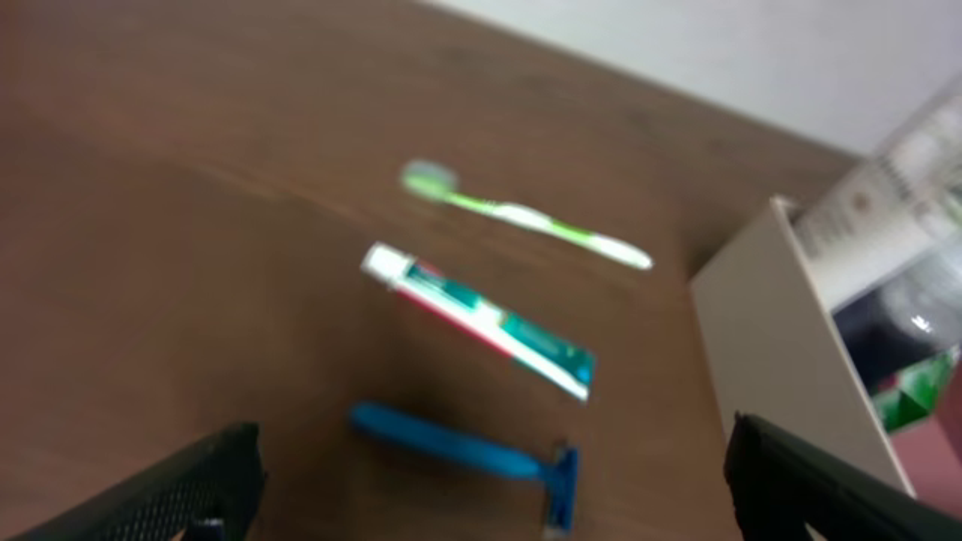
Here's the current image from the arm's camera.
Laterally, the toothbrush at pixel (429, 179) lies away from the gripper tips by 40 mm to the left.
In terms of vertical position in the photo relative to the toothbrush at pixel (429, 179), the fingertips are further down.
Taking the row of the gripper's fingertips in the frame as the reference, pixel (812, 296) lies above it.
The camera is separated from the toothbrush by 343 mm.
